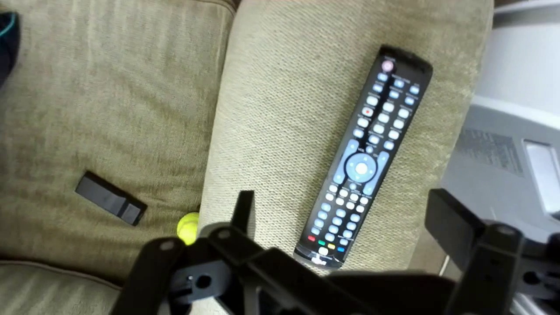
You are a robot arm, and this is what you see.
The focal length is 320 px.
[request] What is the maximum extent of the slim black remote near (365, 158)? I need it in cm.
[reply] around 20.9 centimetres
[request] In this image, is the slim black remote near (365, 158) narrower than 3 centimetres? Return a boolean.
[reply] false
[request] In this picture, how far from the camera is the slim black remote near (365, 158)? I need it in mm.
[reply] around 280 millimetres
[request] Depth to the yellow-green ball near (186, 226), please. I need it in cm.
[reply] around 60.9 centimetres
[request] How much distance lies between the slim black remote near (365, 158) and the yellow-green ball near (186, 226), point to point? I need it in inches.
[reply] around 17.1 inches
